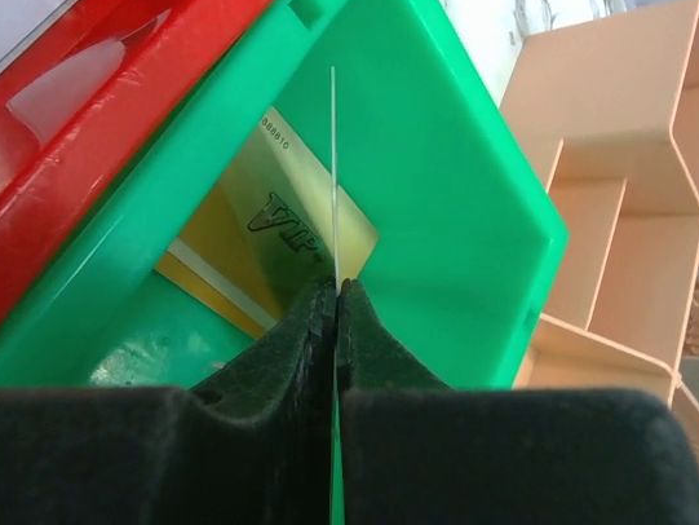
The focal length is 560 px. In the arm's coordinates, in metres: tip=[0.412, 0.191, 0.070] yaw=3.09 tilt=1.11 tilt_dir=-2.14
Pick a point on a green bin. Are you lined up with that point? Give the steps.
Green bin: pixel (114, 299)
Going straight down, the gripper lands at: (240, 279)
Offset right in the picture ≈ -0.068 m
Offset up in the picture ≈ 0.005 m (measured parallel to the ground, though from here the point appears below the landing spot)
Picture right, in the arm's axes = (cos(yaw), sin(yaw)) = (cos(3.09), sin(3.09)) = (-0.999, 0.052)
Picture up, in the arm's axes = (-sin(yaw), cos(yaw)) = (-0.052, -0.999)
Move = offset right · picture right + offset up · picture up = -0.068 · (-0.999, 0.052) + 0.005 · (-0.052, -0.999) = (0.068, -0.009) m
Goal = tip + move = (0.412, 0.191) + (0.068, -0.009) = (0.480, 0.182) m
Distance to move = √(0.068² + (-0.009)²) = 0.069 m
Lined up (within 0.02 m)? 0.069 ≥ 0.02, so no
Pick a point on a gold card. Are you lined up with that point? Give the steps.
Gold card: pixel (251, 250)
Going straight down, the gripper lands at: (240, 279)
Offset right in the picture ≈ 0.004 m
Offset up in the picture ≈ 0.009 m
Picture right, in the arm's axes = (cos(yaw), sin(yaw)) = (cos(3.09), sin(3.09)) = (-0.999, 0.052)
Picture up, in the arm's axes = (-sin(yaw), cos(yaw)) = (-0.052, -0.999)
Move = offset right · picture right + offset up · picture up = 0.004 · (-0.999, 0.052) + 0.009 · (-0.052, -0.999) = (-0.004, -0.009) m
Goal = tip + move = (0.412, 0.191) + (-0.004, -0.009) = (0.408, 0.182) m
Distance to move = √((-0.004)² + (-0.009)²) = 0.010 m
Lined up (within 0.02 m)? 0.010 < 0.02, so yes
